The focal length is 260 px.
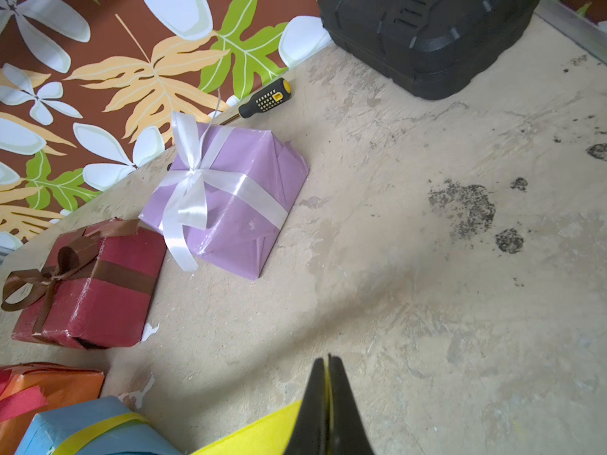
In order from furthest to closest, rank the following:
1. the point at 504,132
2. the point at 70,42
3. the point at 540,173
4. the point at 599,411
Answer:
1. the point at 70,42
2. the point at 504,132
3. the point at 540,173
4. the point at 599,411

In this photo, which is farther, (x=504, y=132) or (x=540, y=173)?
(x=504, y=132)

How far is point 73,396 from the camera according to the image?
314 mm

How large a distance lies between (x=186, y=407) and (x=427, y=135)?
36.1 cm

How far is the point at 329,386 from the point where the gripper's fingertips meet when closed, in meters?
0.018

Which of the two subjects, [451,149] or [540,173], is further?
[451,149]

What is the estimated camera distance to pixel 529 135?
0.682ft

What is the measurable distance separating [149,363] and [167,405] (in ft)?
0.190

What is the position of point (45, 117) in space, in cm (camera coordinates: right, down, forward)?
(-44.7, -17.9, 48.7)

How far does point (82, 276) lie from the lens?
0.314m

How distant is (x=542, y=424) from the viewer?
143 mm

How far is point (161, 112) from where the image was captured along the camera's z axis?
507 millimetres

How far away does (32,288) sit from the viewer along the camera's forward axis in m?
0.356

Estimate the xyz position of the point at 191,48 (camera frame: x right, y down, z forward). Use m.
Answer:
(-0.178, -0.271, 0.430)

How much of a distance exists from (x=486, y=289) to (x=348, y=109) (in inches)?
9.82

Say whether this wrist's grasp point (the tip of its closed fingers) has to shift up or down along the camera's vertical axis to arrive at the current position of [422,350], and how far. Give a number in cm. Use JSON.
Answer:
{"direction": "down", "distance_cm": 3.7}

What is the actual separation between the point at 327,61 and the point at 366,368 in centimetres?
39.1

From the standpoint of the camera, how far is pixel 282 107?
39.6 centimetres

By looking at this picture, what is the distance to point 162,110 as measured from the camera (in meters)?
0.504

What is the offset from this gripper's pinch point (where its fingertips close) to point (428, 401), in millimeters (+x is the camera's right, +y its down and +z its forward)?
(81, 66, 80)

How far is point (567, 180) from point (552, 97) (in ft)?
0.267

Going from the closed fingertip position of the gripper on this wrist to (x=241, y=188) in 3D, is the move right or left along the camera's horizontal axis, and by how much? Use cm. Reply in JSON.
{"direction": "left", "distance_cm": 6.5}

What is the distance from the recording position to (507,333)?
167 millimetres

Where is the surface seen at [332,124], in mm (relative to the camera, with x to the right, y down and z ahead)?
(39, -124, 329)

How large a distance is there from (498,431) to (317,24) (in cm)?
52.3

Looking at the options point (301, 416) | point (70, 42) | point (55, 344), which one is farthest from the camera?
point (70, 42)

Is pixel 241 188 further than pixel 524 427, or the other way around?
pixel 241 188
